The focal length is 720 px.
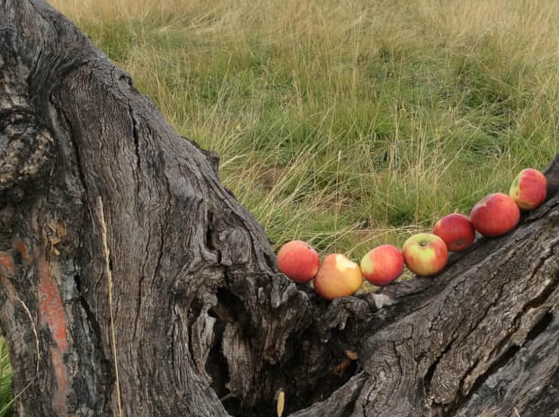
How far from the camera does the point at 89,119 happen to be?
5.52 ft

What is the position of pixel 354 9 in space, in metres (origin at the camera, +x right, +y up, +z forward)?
(0.95, 2.52, 9.03)

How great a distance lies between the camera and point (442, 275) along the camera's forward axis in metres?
1.92

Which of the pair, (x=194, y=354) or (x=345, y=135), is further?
(x=345, y=135)

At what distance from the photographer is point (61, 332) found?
1.60m

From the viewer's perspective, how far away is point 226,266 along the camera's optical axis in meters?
1.66

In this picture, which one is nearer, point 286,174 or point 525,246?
point 525,246

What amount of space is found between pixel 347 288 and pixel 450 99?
168 inches

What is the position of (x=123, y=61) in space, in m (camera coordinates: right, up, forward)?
(-1.42, 1.35, 6.57)

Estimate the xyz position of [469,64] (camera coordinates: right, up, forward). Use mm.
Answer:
(1704, 1293, 6366)

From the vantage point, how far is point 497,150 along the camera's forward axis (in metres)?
4.83

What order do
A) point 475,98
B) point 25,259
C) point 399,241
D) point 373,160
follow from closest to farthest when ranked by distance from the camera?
point 25,259, point 399,241, point 373,160, point 475,98

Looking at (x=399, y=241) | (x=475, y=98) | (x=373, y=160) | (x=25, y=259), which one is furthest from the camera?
(x=475, y=98)

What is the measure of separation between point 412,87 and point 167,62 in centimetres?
212

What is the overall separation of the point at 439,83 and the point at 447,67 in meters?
0.38

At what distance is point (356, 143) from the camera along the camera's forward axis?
4.82 m

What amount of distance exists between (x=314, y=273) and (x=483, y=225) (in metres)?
0.48

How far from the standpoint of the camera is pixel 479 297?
167 cm

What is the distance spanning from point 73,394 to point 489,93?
5180 millimetres

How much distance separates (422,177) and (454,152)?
68cm

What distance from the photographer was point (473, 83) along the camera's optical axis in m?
6.13

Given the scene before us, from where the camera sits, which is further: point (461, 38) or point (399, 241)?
point (461, 38)

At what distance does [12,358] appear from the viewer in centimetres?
169
